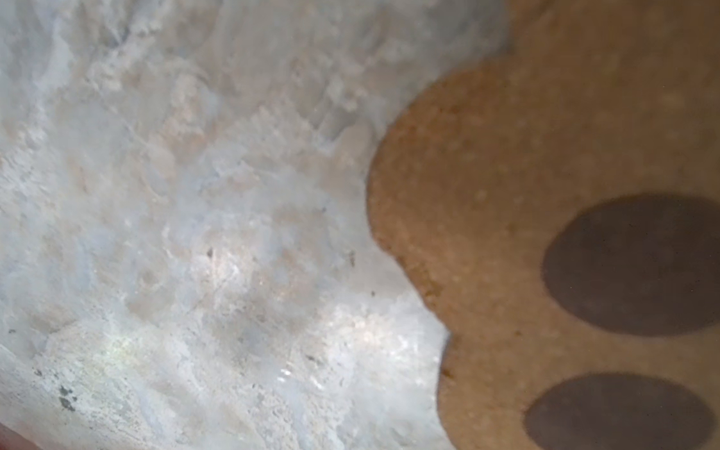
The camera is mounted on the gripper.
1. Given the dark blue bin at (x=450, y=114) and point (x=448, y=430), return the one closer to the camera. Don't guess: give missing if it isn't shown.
missing
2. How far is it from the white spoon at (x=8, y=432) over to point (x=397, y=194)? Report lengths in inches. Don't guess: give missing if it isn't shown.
missing
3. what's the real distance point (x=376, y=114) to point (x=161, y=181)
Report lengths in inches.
1.8 inches
